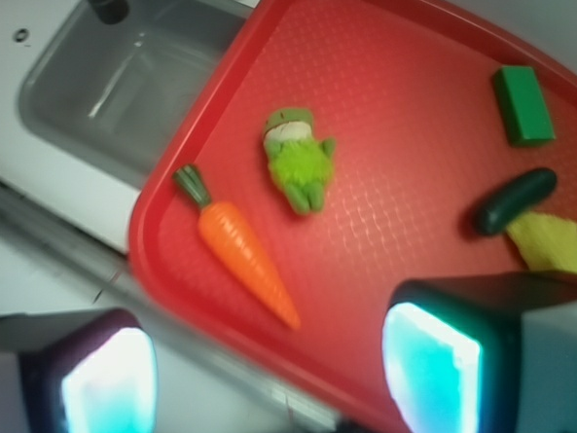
Query: Tell me the distance from the viewpoint to point [482, 156].
Result: 229 mm.
Query: camera to point [233, 35] distance pls
Result: 253 mm.
Query: Checking: how far is point [255, 78] from my camera right now?
Result: 240 mm.
Query: Say the depth of point [289, 130].
Result: 201 mm.
Query: Camera-to-point [200, 307] range?
Result: 203 mm.
Query: depth of point [311, 120]
Result: 211 mm.
Query: Find the real distance, not the image one, between point [253, 48] and point [289, 130].
Result: 86 mm.
Query: Judging from the image, how far is point [482, 156] from point [311, 120]?
Result: 127 mm.
